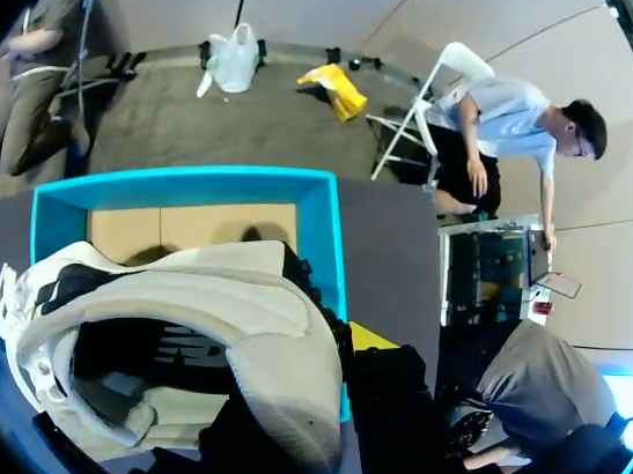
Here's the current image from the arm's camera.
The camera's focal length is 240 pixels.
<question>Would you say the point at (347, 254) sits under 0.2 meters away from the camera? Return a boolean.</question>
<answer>False</answer>
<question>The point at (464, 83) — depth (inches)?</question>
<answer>Roughly 31.9 inches.</answer>
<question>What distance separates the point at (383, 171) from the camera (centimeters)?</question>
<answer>Roughly 138.1 centimeters.</answer>
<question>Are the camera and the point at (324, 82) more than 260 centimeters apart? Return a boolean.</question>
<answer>False</answer>
